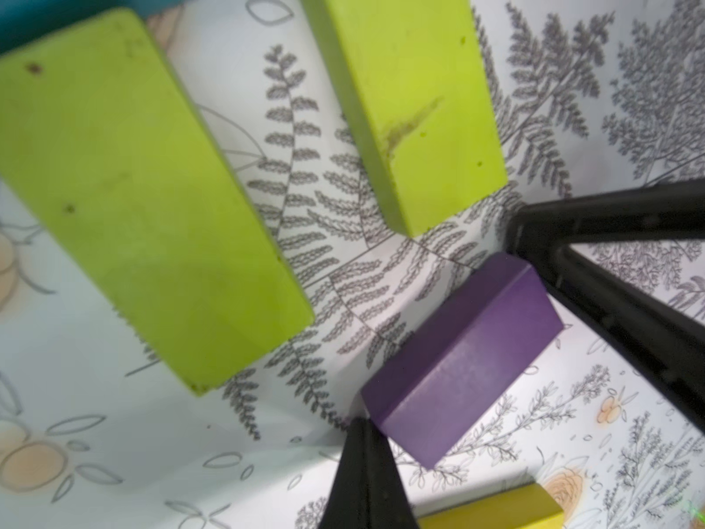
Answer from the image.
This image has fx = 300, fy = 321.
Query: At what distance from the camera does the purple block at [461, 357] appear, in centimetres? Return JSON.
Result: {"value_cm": 8.3}
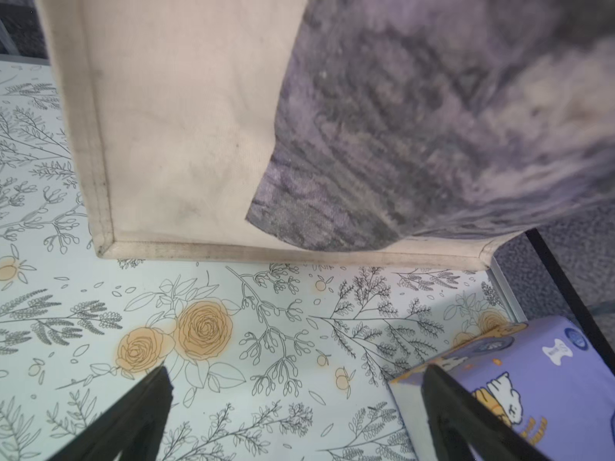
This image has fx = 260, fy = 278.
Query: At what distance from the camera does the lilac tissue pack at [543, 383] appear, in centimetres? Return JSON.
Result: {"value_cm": 16.3}
